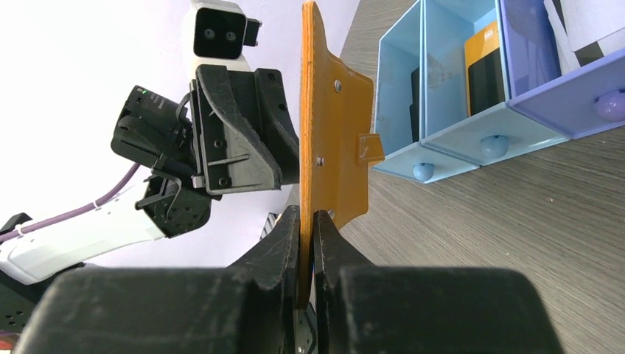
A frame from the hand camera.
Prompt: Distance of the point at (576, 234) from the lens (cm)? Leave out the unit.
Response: 22

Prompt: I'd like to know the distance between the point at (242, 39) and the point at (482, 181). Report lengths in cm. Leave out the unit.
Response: 25

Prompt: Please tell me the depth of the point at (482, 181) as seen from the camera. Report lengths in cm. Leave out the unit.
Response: 29

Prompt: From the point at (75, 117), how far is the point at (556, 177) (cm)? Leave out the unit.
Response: 77

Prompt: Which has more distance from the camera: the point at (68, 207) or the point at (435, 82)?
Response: point at (68, 207)

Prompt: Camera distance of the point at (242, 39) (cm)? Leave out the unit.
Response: 27

